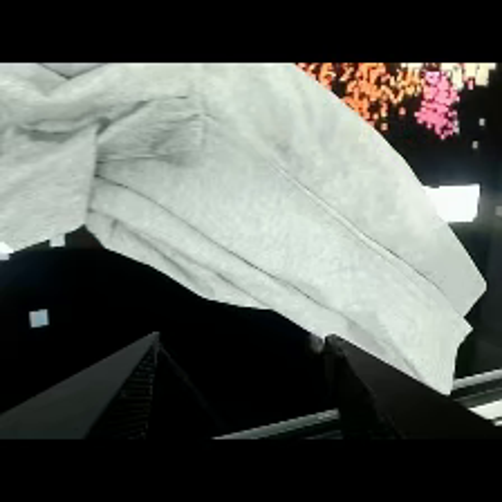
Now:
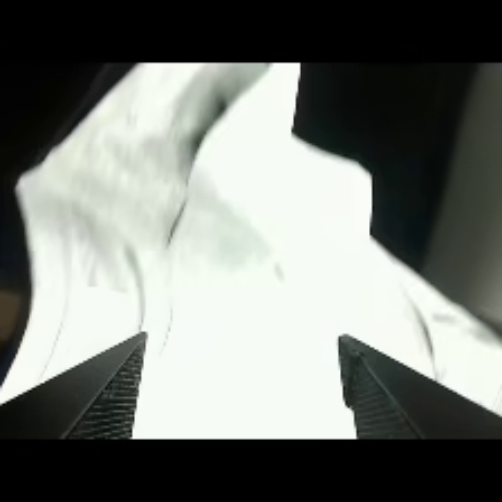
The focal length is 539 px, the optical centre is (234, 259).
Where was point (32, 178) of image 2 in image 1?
out of view
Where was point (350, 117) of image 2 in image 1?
out of view
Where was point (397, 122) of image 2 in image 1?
out of view
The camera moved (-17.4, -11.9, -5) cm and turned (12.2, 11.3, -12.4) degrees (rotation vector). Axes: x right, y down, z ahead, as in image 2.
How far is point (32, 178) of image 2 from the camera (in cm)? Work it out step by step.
In image 1: out of view, so can't triangulate
Depth ≈ 30.2 cm
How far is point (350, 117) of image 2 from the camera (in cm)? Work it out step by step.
In image 1: out of view, so can't triangulate
Depth ≈ 41.8 cm
